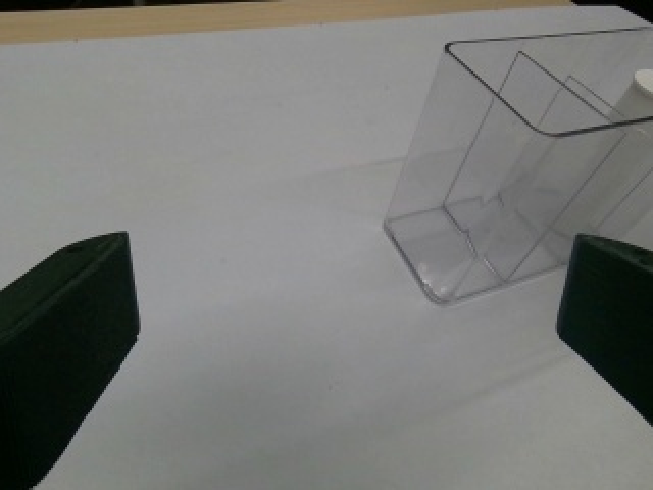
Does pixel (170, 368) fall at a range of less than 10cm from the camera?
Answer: No.
